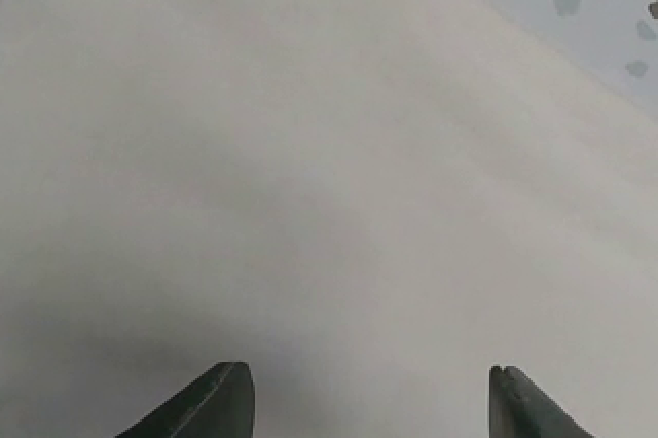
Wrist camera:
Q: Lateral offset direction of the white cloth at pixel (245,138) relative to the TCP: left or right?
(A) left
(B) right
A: (A) left
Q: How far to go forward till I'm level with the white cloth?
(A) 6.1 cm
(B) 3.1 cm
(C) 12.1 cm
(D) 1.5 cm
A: (A) 6.1 cm
